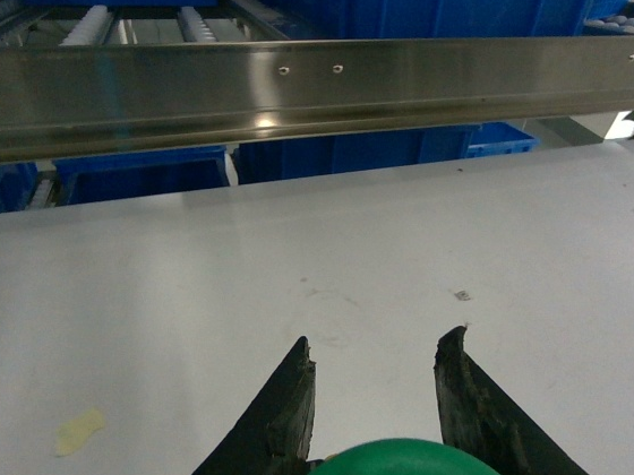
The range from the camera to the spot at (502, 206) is 55.8cm.
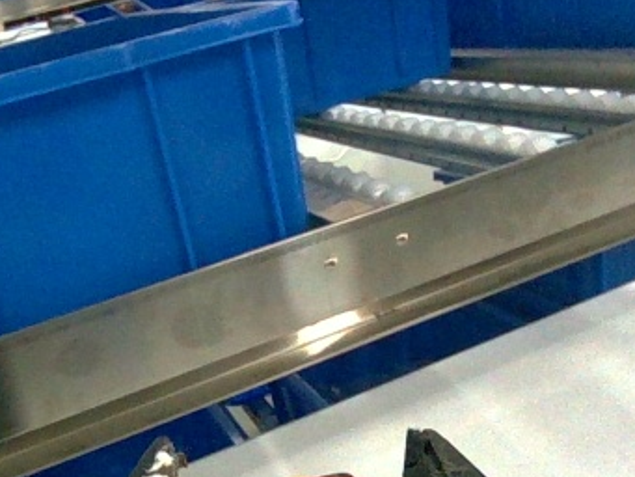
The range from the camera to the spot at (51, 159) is 43.9cm.
